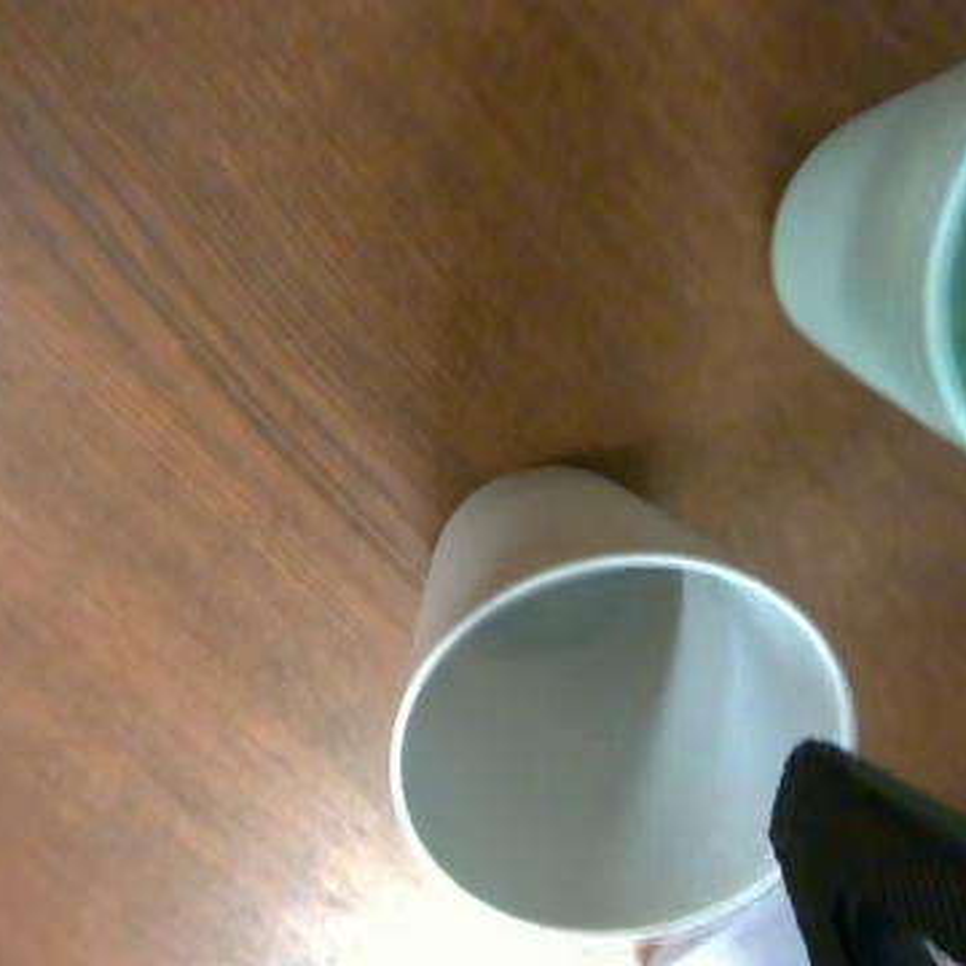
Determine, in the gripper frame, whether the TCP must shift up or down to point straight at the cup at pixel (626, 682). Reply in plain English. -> In the gripper's frame, the vertical direction toward the cup at pixel (626, 682) is down.
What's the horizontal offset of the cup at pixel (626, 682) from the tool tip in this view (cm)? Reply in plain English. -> Centering the tool tip on the cup at pixel (626, 682) calls for a sideways translation of 6.3cm to the right.
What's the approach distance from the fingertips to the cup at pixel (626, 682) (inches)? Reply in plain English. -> Along where the gripper points, the separation between its tips and the cup at pixel (626, 682) is 3.9in.
